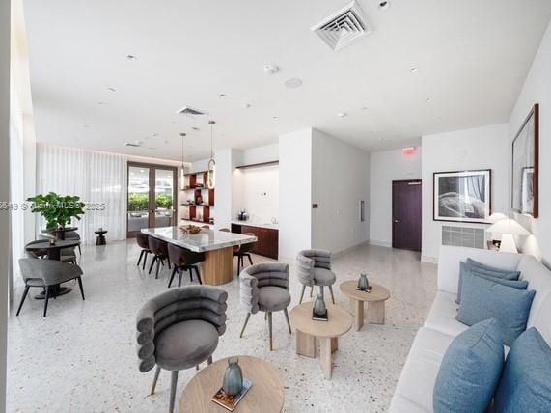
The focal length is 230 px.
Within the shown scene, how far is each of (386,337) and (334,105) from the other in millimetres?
3461

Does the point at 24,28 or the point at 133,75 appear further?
the point at 133,75

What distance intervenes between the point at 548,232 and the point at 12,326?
5823 millimetres

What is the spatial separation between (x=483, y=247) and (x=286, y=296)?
4988 mm

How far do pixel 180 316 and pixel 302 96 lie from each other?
3348mm

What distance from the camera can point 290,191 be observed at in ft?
18.3

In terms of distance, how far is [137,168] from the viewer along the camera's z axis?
347 inches

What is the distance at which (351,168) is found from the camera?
22.0 ft

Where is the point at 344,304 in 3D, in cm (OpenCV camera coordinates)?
(99, 141, 330)

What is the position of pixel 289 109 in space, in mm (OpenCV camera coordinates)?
(265, -1733, 4092)

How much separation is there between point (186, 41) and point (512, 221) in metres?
4.45

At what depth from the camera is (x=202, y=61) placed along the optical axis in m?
2.68

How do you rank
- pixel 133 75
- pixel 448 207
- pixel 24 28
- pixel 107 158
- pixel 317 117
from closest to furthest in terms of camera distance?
pixel 24 28
pixel 133 75
pixel 317 117
pixel 448 207
pixel 107 158

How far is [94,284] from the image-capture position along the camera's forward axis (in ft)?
13.8

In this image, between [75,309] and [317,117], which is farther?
[317,117]

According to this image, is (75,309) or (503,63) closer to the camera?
(503,63)

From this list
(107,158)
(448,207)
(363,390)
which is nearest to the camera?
(363,390)

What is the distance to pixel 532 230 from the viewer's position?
8.72ft

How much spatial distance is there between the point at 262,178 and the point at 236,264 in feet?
9.19

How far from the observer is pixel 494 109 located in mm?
3956

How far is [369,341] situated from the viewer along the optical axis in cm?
248

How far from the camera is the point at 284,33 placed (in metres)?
2.20

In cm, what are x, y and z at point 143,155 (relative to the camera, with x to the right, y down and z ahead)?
(-482, -186, 848)
